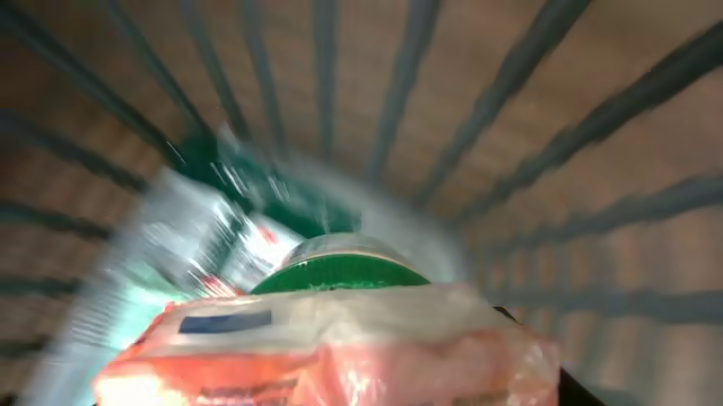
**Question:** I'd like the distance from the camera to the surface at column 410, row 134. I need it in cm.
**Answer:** The surface at column 410, row 134 sits about 18.0 cm away.

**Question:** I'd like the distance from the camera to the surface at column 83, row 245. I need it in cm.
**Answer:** The surface at column 83, row 245 sits about 21.2 cm away.

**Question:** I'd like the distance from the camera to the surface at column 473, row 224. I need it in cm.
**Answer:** The surface at column 473, row 224 sits about 23.0 cm away.

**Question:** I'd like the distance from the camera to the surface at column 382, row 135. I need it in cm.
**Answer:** The surface at column 382, row 135 sits about 19.2 cm away.

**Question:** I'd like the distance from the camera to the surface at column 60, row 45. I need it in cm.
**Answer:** The surface at column 60, row 45 sits about 15.3 cm away.

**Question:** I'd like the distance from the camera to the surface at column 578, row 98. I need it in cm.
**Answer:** The surface at column 578, row 98 sits about 11.6 cm away.

